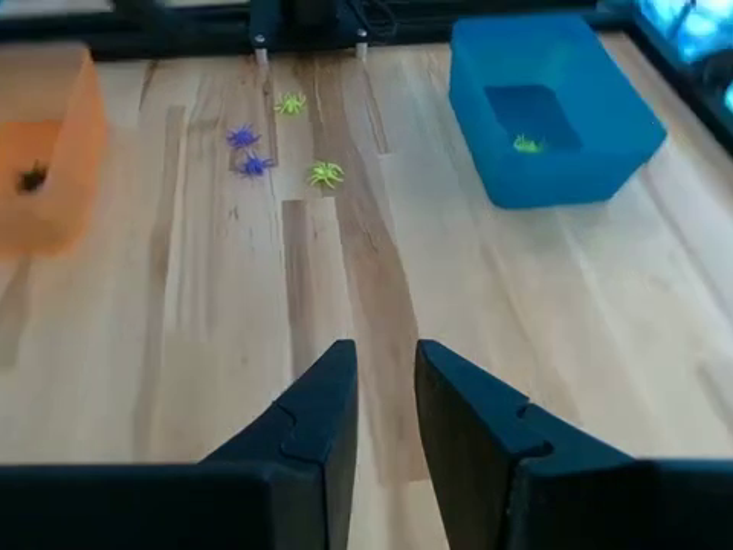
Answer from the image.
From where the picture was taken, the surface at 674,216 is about 17 inches away.
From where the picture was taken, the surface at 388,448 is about 12 inches away.
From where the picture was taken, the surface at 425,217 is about 16 inches away.
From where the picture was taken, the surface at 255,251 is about 15 inches away.
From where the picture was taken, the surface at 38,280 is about 14 inches away.
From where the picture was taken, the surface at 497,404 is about 3 inches away.
